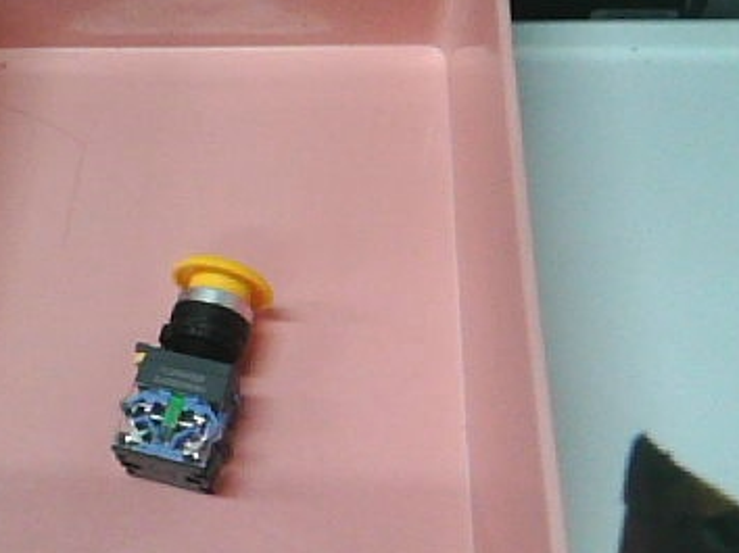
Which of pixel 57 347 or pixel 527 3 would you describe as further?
pixel 527 3

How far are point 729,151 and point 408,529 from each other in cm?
21.3

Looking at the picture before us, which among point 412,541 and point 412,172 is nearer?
point 412,541

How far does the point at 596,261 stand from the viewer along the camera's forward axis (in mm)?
417

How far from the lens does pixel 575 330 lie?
40.1 cm

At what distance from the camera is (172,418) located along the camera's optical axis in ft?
1.116

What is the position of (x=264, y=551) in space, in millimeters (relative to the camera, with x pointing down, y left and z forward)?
(93, 36, 346)

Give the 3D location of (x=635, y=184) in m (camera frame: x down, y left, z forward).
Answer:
(-0.038, -0.107, 0.437)

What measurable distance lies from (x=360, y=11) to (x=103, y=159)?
12.8 cm

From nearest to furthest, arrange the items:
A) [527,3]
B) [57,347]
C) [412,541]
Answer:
[412,541] < [57,347] < [527,3]

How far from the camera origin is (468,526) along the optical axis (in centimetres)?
35.4

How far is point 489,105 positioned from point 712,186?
13.0 cm

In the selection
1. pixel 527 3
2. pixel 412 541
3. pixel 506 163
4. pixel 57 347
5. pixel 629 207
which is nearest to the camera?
pixel 506 163

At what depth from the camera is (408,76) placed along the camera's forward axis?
1.508ft

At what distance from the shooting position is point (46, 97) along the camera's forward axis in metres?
0.449

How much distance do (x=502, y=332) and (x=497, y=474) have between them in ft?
0.140

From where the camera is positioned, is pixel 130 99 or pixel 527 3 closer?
pixel 130 99

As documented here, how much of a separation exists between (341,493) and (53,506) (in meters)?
0.101

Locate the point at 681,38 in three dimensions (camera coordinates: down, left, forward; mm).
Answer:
(-106, -137, 478)

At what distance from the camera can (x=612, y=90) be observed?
46.2 centimetres

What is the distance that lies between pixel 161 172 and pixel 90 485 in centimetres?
14.0

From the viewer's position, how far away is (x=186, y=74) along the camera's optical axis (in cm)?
45.8

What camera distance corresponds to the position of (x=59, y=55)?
1.513 ft
